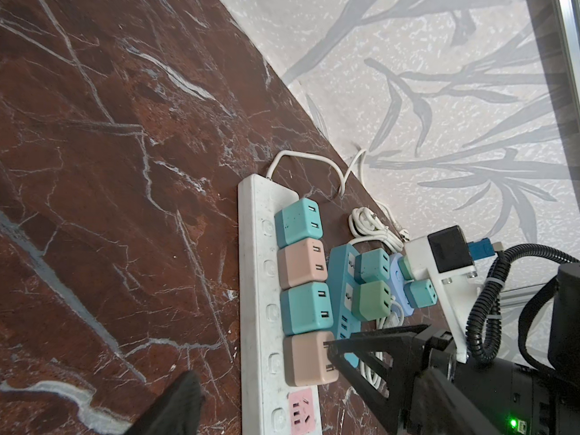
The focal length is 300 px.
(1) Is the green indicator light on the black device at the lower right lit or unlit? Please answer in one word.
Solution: Lit
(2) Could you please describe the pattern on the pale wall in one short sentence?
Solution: It has a grey pattern of branches with long, slender leaves.
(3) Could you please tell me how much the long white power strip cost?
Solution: Can't tell from the photo.
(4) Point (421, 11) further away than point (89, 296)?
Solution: Yes.
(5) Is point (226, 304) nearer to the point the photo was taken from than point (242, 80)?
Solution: Yes.
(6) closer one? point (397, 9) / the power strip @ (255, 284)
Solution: The power strip @ (255, 284).
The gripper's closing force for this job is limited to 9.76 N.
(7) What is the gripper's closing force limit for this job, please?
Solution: 9.76 N
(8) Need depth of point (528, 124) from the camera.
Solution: 509 mm.
